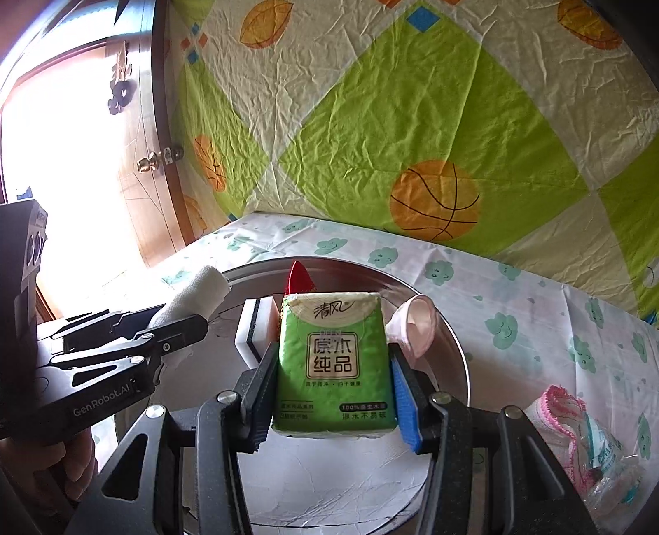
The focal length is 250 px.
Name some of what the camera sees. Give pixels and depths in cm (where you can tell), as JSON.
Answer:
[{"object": "round tin", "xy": [449, 329], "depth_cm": 17.0}, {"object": "green tissue pack", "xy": [333, 357], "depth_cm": 10.3}, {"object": "plastic packet", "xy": [609, 452]}, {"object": "sponge", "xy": [258, 329], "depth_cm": 18.9}, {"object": "pink-edged cloth", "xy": [555, 415]}, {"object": "bed", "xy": [515, 296], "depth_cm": 28.8}]

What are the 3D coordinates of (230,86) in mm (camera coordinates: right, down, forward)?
(-221, -429, 392)

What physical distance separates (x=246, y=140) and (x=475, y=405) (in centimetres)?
59.1

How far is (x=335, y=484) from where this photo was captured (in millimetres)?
135

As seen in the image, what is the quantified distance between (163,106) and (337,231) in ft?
2.21

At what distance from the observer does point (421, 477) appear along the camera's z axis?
129 mm

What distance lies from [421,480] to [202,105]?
2.539 feet

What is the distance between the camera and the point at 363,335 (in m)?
0.11

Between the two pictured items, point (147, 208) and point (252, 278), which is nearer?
point (252, 278)

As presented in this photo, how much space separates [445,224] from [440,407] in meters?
0.36

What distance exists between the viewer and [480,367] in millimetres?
210

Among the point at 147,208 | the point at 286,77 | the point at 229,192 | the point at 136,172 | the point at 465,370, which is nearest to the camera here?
the point at 465,370

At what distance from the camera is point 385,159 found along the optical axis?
0.35 meters

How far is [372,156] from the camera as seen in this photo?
0.36 metres

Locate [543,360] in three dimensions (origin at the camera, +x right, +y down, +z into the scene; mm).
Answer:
(233, 85, 197)

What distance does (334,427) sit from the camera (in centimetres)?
8.7

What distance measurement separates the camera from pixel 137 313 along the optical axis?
0.471 feet

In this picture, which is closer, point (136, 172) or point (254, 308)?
point (254, 308)
